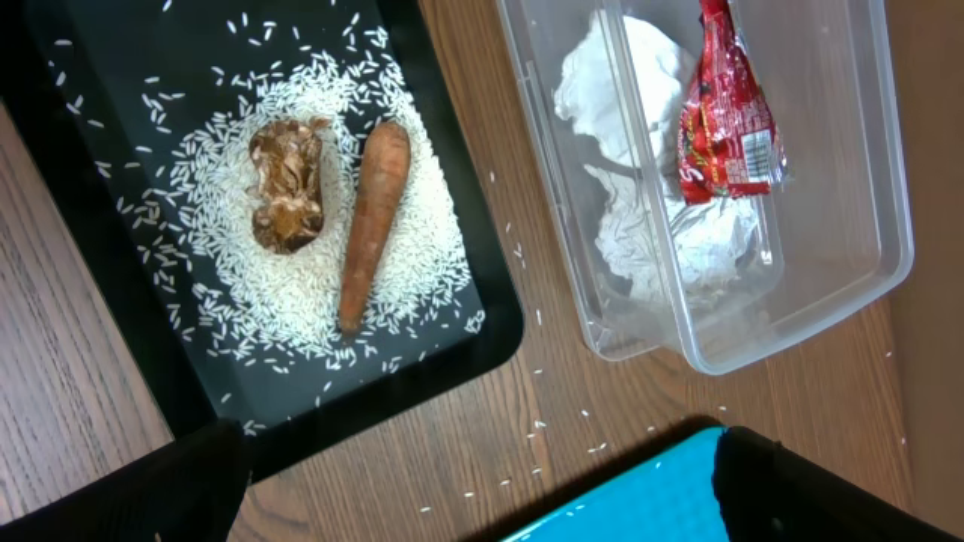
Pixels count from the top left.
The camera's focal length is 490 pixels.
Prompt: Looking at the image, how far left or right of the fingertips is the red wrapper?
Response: right: 16.7 cm

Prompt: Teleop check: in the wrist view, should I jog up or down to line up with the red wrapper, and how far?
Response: up: 1.5 cm

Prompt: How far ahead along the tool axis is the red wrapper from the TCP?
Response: approximately 27.2 cm

